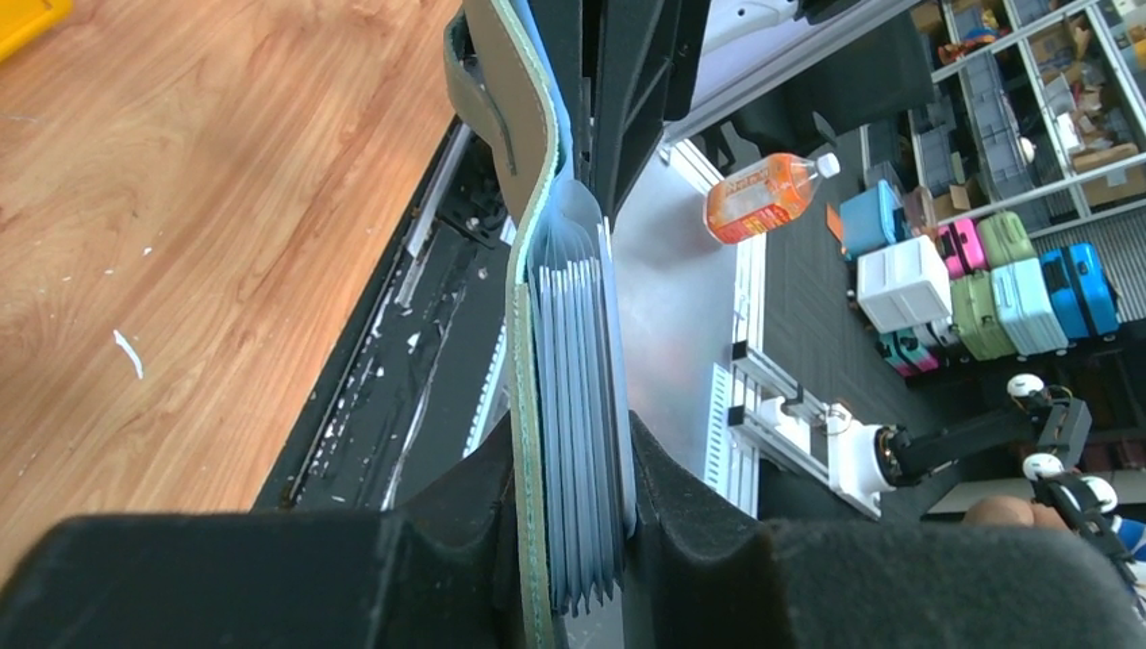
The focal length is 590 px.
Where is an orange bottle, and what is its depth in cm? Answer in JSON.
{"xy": [761, 196], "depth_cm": 85.7}
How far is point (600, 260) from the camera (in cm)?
10.3
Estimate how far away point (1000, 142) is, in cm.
415.8
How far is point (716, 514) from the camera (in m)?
0.075
